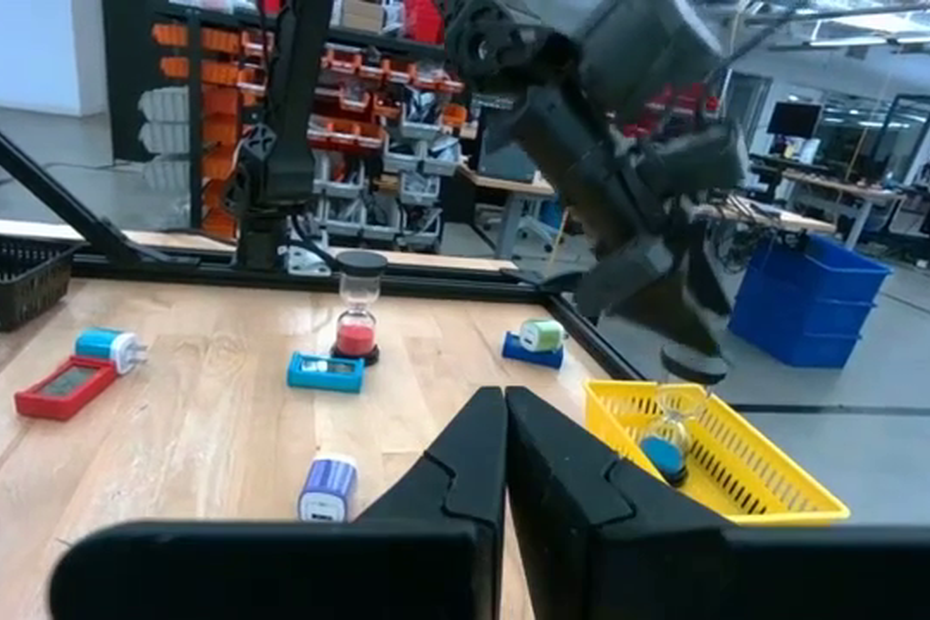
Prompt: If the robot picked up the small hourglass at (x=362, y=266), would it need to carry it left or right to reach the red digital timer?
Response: left

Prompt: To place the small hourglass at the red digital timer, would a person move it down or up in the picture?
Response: down

